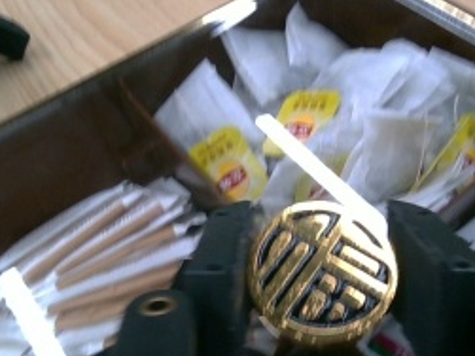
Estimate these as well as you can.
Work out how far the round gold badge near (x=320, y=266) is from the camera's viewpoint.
88 mm

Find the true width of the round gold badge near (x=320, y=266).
31 mm

